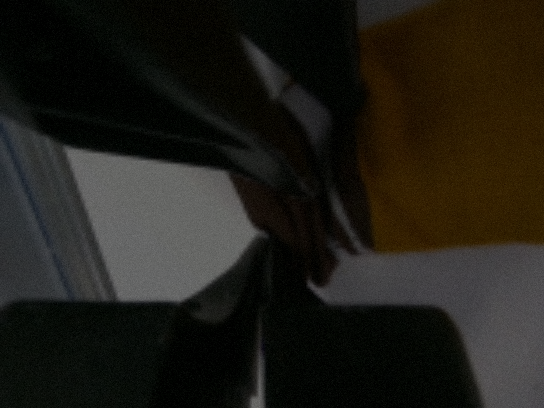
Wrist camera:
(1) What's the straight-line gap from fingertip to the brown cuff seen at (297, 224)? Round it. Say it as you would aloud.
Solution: two centimetres
